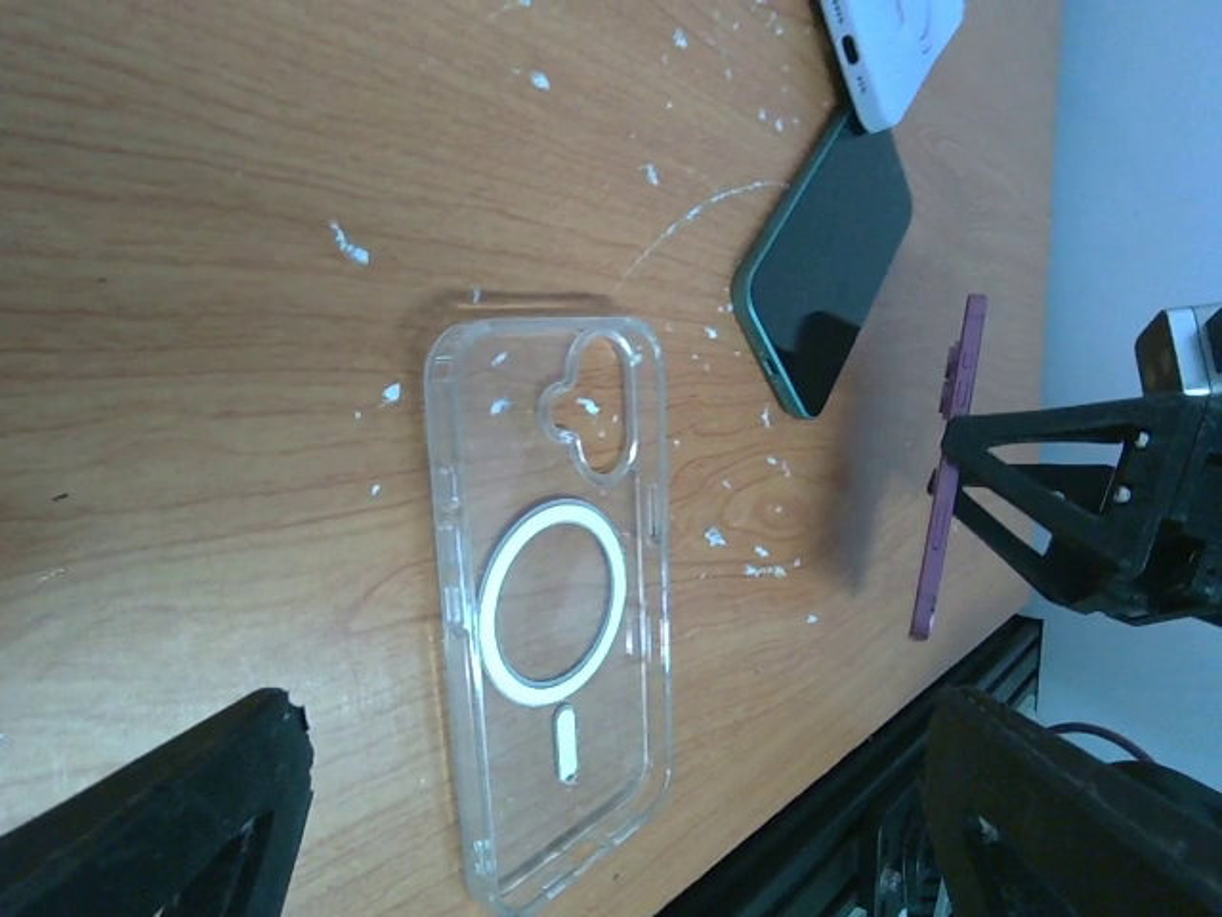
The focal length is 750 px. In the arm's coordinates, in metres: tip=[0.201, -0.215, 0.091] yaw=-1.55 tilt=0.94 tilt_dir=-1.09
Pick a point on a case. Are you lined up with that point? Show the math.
Case: pixel (548, 539)
Going straight down, the gripper lands at: (290, 620)
Error right in the picture ≈ 0.071 m
Error up in the picture ≈ 0.008 m
Picture right, in the arm's axes = (cos(yaw), sin(yaw)) = (cos(-1.55), sin(-1.55)) = (0.021, -1.000)
Picture up, in the arm's axes = (-sin(yaw), cos(yaw)) = (1.000, 0.021)
Move = error right · picture right + error up · picture up = 0.071 · (0.021, -1.000) + 0.008 · (1.000, 0.021) = (0.009, -0.071) m
New position = tip + move = (0.201, -0.215) + (0.009, -0.071) = (0.210, -0.286) m
Distance to move = √(0.009² + (-0.071)²) = 0.072 m
Lined up (within 0.02 m)? 0.072 ≥ 0.02, so no
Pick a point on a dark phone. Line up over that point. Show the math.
Dark phone: pixel (808, 281)
Going straight down, the gripper lands at: (290, 620)
Error right in the picture ≈ 0.202 m
Error up in the picture ≈ 0.091 m
Picture right, in the arm's axes = (cos(yaw), sin(yaw)) = (cos(-1.55), sin(-1.55)) = (0.021, -1.000)
Picture up, in the arm's axes = (-sin(yaw), cos(yaw)) = (1.000, 0.021)
Move = error right · picture right + error up · picture up = 0.202 · (0.021, -1.000) + 0.091 · (1.000, 0.021) = (0.095, -0.200) m
New position = tip + move = (0.201, -0.215) + (0.095, -0.200) = (0.296, -0.415) m
Distance to move = √(0.095² + (-0.200)²) = 0.221 m
Already lined up (within 0.02 m)? 0.221 ≥ 0.02, so no
